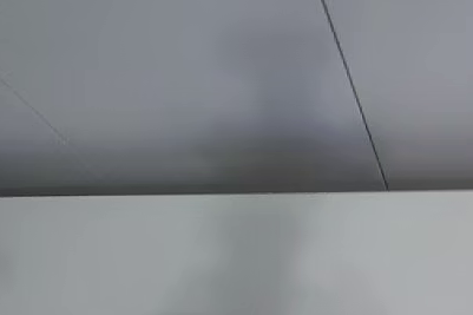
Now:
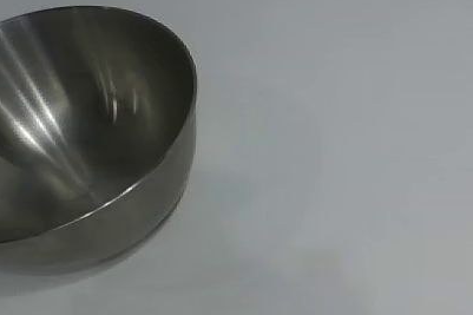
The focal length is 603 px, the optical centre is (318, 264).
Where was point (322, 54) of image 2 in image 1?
out of view
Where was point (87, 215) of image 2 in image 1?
out of view
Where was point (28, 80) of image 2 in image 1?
out of view
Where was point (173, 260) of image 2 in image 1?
out of view
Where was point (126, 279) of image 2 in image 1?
out of view
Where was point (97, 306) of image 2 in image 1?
out of view
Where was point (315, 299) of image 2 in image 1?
out of view
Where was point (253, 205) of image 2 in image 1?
out of view
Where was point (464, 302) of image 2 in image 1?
out of view
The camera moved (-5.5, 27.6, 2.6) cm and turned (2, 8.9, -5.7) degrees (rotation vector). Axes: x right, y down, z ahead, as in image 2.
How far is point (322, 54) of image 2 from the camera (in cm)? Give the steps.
In image 1: out of view, so can't triangulate
Estimated depth ~ 55.1 cm
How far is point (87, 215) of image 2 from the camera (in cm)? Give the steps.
In image 1: out of view, so can't triangulate
Estimated depth ~ 32.6 cm
